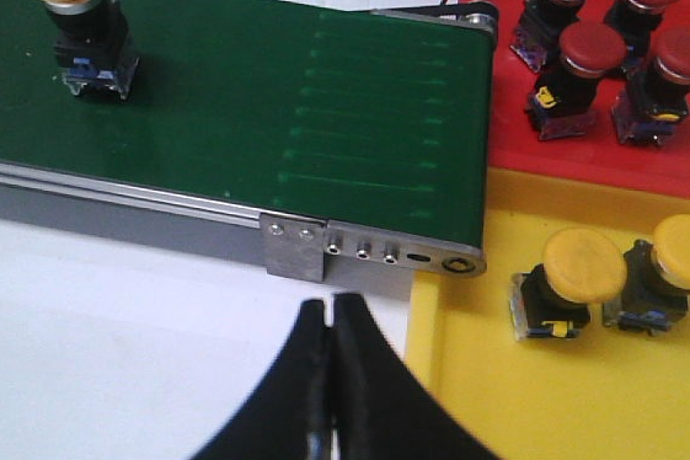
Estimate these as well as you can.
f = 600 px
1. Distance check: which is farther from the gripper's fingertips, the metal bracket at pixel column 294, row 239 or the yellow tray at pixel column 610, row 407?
the yellow tray
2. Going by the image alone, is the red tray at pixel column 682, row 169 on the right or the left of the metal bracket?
right
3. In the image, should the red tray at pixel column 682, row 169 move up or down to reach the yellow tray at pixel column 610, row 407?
down
